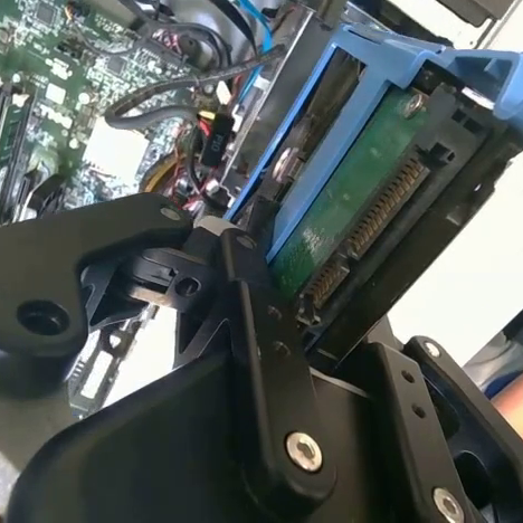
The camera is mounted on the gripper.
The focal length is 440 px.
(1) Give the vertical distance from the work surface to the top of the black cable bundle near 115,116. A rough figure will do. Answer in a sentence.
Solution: Measured up from the work surface, the highest point of the black cable bundle near 115,116 is at 18cm.
